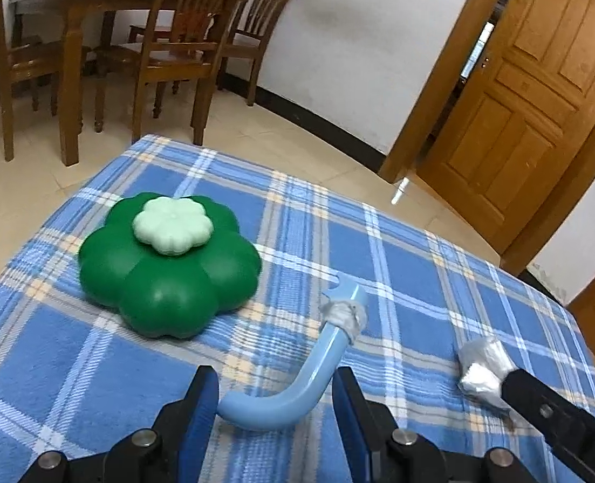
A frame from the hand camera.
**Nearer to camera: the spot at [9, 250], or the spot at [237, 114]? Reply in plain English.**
Between the spot at [237, 114] and the spot at [9, 250], the nearer to the camera turns out to be the spot at [9, 250].

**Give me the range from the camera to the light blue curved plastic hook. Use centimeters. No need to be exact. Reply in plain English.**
From the lens, the light blue curved plastic hook is about 10 cm away.

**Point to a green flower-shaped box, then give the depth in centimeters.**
[170, 268], 14 cm

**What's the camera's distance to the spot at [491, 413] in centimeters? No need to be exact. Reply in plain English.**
The distance from the camera to the spot at [491, 413] is 17 cm.

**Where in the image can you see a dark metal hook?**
I can't find the dark metal hook in this picture.

